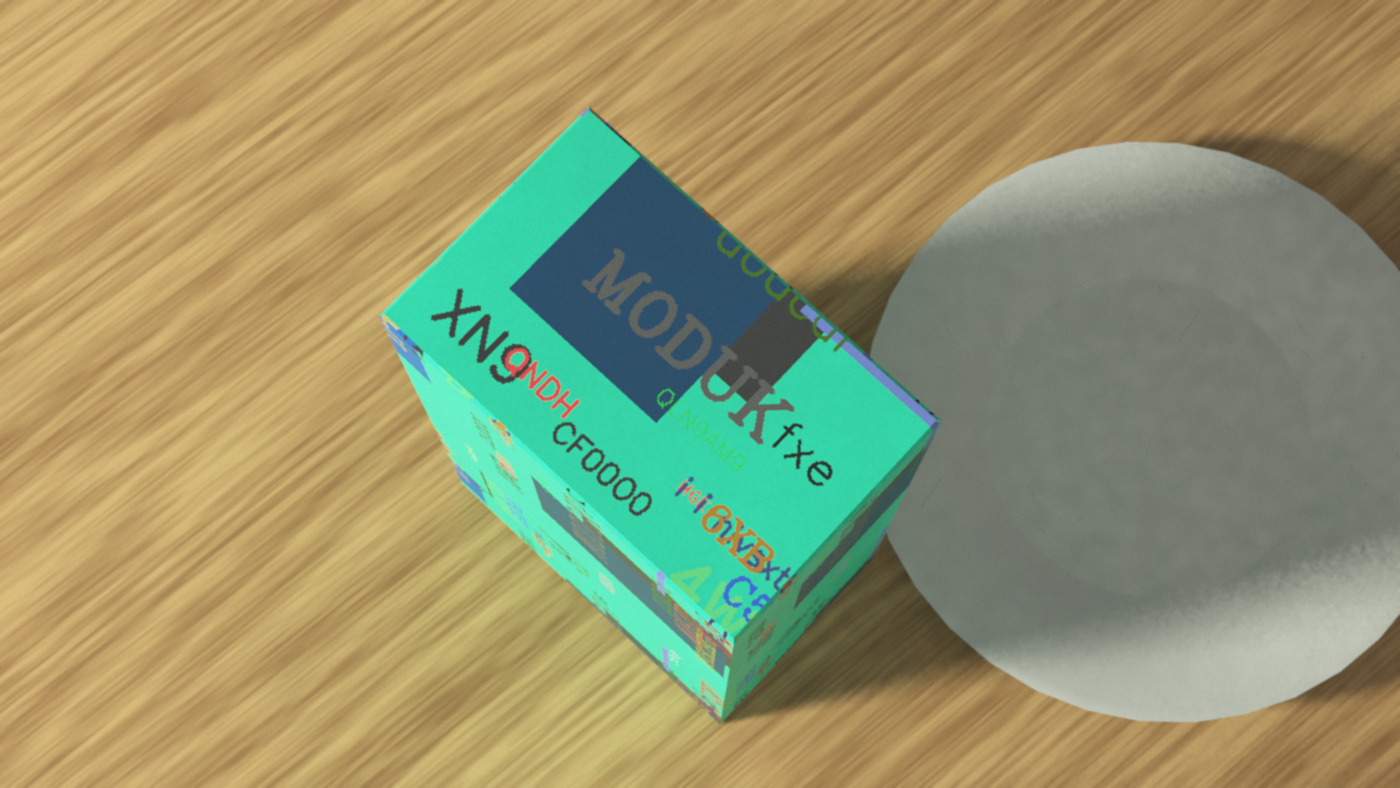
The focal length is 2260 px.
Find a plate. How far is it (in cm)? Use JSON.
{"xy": [1153, 431], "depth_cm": 59.9}
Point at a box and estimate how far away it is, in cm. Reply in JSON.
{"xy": [658, 411], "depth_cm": 43.1}
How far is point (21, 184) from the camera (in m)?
0.617
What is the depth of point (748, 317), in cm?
43.5
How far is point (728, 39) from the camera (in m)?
0.628
